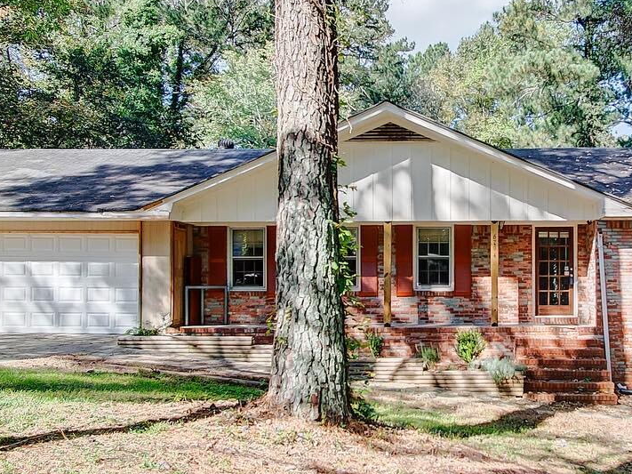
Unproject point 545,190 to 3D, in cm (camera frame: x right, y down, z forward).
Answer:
(451, -91, 1208)

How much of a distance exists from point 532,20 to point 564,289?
13816mm

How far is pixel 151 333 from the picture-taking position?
13991 millimetres

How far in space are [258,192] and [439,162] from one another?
11.9 feet

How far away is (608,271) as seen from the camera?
40.6ft

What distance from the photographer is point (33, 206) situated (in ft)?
48.4

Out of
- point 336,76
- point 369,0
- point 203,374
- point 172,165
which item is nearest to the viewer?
point 336,76

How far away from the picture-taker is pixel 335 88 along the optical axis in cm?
600

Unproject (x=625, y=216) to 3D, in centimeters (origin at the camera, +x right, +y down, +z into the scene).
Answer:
(599, -39, 1166)

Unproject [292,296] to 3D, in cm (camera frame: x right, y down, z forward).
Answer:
(-17, 51, 570)

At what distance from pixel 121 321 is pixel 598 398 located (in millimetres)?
9997

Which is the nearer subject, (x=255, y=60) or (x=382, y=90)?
(x=255, y=60)

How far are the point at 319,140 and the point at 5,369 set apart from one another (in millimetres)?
6757

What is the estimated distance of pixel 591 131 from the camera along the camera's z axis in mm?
22990

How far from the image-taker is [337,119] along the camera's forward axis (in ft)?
19.6

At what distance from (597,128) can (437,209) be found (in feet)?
45.8

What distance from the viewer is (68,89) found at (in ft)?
78.9

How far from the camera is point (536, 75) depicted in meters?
23.3

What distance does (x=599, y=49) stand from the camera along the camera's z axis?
23.1 m

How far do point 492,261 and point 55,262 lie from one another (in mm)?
9344

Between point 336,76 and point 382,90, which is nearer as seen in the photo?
point 336,76

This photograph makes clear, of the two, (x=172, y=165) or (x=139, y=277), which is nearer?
(x=139, y=277)

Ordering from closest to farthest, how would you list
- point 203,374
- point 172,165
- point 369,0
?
point 203,374 < point 172,165 < point 369,0
